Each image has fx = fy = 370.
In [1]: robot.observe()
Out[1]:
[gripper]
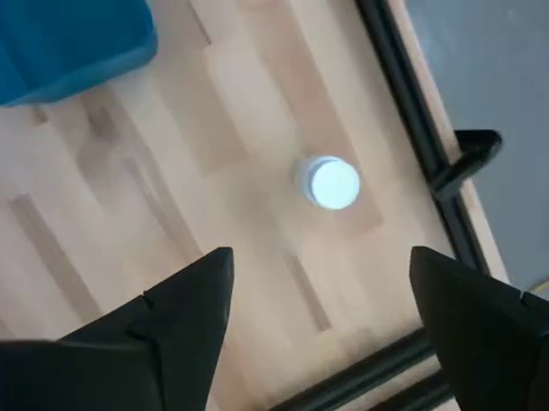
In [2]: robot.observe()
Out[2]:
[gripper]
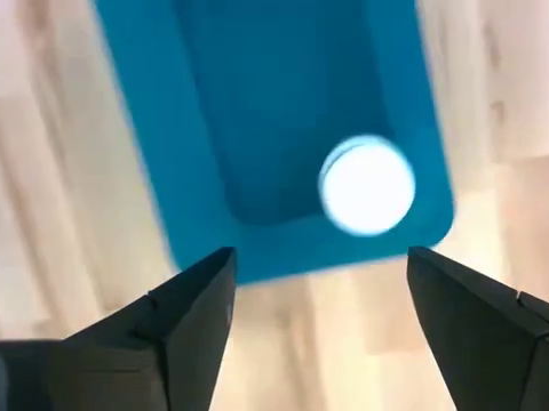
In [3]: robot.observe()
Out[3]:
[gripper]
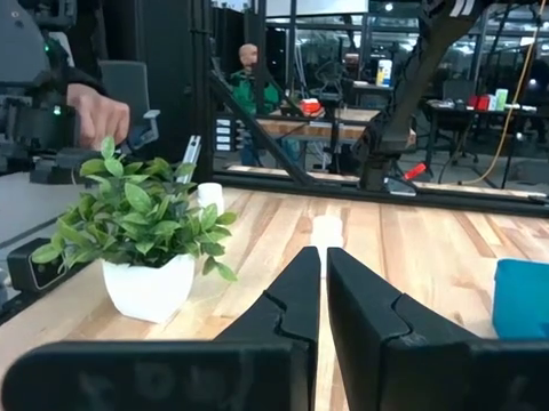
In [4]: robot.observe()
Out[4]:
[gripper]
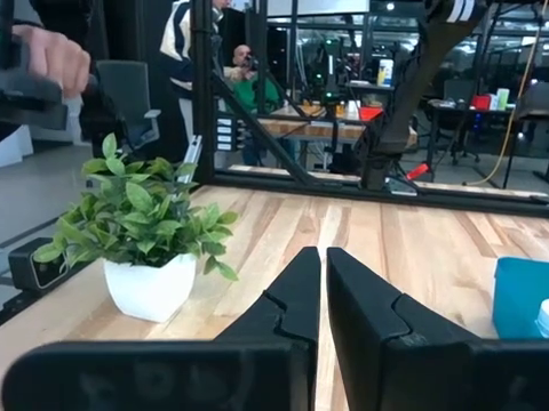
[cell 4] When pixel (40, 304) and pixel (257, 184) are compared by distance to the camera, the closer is pixel (40, 304).
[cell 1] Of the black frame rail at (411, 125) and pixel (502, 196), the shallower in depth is the black frame rail at (411, 125).
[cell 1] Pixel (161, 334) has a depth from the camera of 6.3 centimeters.
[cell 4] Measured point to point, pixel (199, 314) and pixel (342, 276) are 33.8 centimeters apart.
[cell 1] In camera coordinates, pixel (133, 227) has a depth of 32.8 centimeters.
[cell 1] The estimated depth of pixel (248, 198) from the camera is 33.4 centimeters.
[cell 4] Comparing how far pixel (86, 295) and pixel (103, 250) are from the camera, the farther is pixel (86, 295).
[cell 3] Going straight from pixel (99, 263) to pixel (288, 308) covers 47.9 centimeters.
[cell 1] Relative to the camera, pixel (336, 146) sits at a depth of 33.6 centimeters.
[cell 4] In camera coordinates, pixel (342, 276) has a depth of 8.3 centimeters.
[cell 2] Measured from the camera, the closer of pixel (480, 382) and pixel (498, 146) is pixel (480, 382).
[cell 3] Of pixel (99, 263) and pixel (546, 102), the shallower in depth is pixel (99, 263).
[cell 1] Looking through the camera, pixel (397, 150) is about 34.1 centimeters away.
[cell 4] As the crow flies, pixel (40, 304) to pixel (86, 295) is 4.3 centimeters.
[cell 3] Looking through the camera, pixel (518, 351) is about 3.3 centimeters away.
